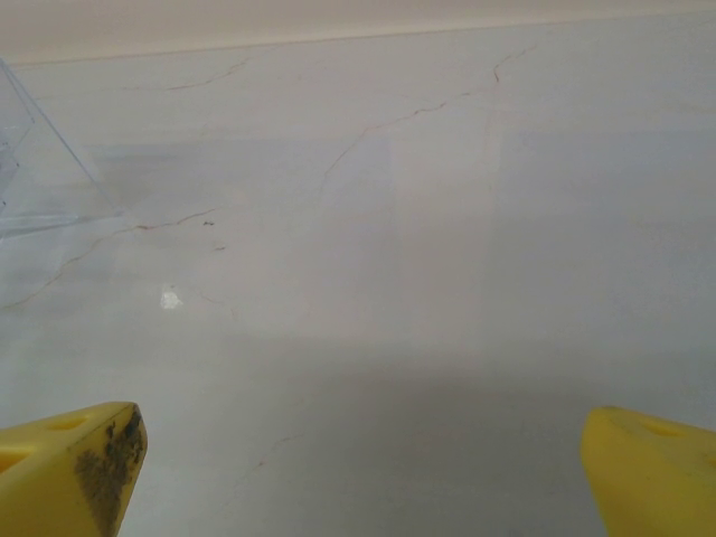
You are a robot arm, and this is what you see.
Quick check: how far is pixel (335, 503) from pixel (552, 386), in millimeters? 90mm
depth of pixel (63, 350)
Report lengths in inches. 8.3in
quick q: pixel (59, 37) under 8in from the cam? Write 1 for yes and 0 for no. 0
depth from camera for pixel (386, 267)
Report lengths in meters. 0.214m
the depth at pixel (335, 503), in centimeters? 15.1cm
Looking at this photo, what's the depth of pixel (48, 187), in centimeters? 30.3cm
